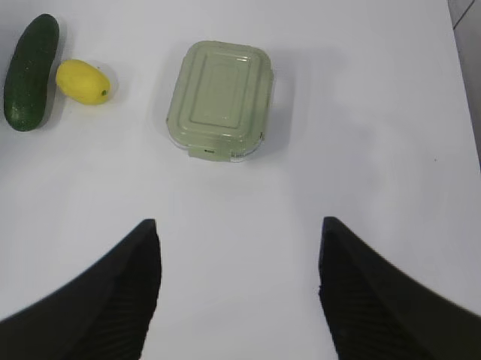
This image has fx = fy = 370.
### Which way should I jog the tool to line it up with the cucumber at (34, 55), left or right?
left

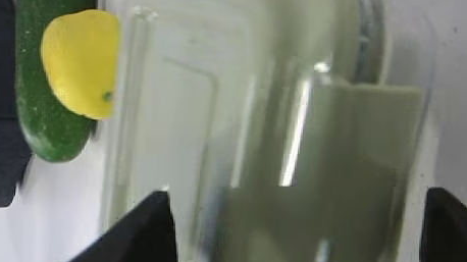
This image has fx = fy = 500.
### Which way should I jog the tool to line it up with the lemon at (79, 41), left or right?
left

